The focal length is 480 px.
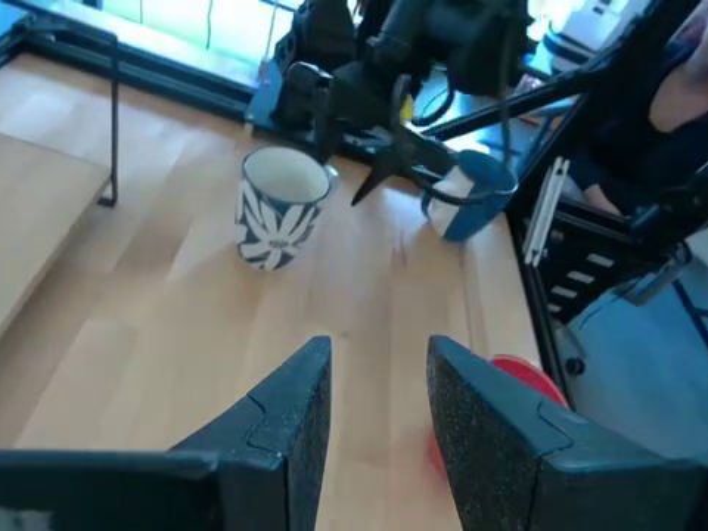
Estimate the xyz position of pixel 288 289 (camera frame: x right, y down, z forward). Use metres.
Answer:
(-0.069, 0.026, 0.499)

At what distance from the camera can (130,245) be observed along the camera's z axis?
0.47 metres

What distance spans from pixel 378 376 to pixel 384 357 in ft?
0.08

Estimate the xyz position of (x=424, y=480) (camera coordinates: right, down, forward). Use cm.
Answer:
(6.0, 18.6, 41.4)

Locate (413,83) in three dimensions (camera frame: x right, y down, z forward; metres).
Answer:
(0.052, -0.160, 0.423)

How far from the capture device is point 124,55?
0.65 m

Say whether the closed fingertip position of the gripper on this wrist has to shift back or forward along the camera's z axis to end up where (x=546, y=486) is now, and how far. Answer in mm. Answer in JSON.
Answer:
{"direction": "back", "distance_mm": 51}

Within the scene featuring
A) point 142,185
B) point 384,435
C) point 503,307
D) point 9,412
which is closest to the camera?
point 9,412

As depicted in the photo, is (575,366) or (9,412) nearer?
(9,412)

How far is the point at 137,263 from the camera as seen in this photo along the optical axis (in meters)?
0.46

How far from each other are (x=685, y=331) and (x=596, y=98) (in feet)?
7.04

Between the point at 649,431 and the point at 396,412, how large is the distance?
1739 mm

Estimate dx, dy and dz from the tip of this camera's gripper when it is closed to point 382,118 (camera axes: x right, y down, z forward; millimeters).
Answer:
(19, -146, 303)

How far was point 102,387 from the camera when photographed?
1.202 ft

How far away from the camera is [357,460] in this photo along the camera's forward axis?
40.3cm

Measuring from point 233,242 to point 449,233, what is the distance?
0.28m

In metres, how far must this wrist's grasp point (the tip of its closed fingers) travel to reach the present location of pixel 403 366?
0.39

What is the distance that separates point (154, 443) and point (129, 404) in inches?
1.49

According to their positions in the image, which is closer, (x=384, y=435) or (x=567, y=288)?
(x=384, y=435)

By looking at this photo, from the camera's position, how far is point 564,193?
78.0 cm

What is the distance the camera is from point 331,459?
39.5 centimetres

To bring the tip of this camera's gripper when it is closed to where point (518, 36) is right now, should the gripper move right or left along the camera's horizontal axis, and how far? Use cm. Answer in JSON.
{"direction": "right", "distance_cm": 11.8}

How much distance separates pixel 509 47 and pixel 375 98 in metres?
0.11

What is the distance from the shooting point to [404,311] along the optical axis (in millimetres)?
537

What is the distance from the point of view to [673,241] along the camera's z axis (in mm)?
776

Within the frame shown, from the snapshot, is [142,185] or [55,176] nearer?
[55,176]

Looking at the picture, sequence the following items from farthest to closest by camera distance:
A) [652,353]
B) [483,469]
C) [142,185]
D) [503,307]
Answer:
[652,353], [503,307], [142,185], [483,469]
